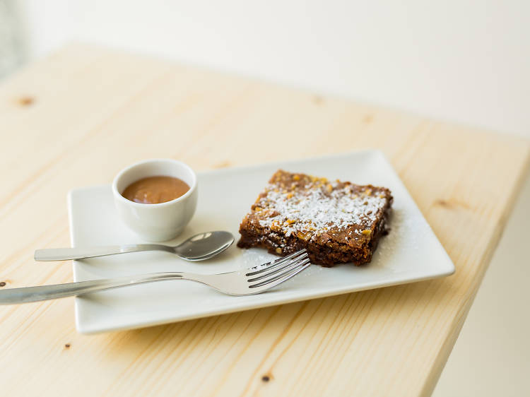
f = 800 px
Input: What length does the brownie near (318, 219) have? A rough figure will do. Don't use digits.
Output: ten centimetres
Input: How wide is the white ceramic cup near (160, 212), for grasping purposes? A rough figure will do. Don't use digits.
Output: six centimetres
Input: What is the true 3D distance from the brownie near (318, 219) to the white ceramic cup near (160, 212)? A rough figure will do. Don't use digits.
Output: eleven centimetres
